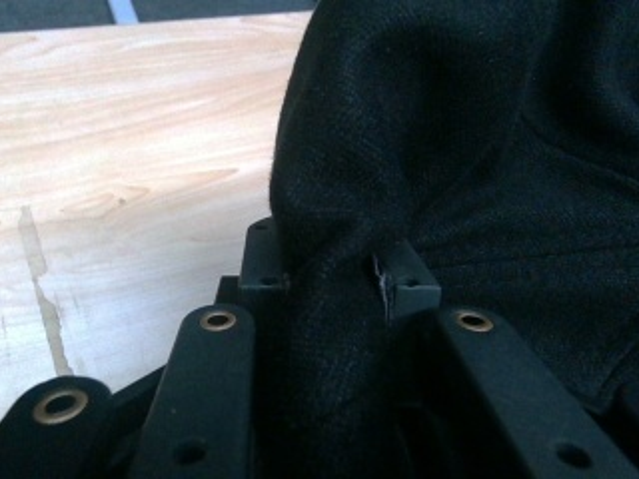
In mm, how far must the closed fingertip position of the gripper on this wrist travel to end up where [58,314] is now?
215

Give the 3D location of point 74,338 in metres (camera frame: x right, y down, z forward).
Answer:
(-0.148, 0.060, 0.248)

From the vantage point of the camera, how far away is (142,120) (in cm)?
34.8

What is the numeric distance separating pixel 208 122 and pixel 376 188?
31.2cm

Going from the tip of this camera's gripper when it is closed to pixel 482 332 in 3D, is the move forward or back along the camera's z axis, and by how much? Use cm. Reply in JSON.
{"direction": "back", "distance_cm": 4.1}

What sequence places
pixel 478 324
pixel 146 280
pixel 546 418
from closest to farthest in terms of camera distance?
pixel 546 418 → pixel 478 324 → pixel 146 280

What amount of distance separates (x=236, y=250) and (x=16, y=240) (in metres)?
0.146

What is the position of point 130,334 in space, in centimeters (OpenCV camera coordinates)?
(-11.8, 5.9, 26.0)

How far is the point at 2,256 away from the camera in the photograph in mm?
260

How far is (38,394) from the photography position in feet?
0.185

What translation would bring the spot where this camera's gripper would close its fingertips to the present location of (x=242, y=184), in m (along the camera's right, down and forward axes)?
(-0.061, -0.052, 0.231)

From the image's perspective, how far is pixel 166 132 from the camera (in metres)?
0.349

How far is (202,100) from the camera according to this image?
0.379 m

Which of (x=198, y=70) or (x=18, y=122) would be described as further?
(x=198, y=70)

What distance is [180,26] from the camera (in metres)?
0.423

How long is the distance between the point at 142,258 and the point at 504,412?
0.895 feet

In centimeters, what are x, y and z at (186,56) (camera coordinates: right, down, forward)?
(-12.7, -17.4, 40.2)

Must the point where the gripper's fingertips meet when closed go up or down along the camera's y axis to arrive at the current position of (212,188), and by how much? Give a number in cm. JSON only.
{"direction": "up", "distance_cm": 4.7}

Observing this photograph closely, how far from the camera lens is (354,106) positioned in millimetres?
85

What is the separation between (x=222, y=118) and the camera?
1.229 ft

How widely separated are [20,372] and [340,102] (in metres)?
0.249

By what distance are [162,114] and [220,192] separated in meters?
0.092

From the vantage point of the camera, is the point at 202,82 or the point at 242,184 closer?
the point at 242,184

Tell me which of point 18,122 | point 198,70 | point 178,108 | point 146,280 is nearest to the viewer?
point 146,280

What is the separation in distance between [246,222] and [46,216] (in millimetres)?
140

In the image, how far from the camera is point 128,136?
0.336m
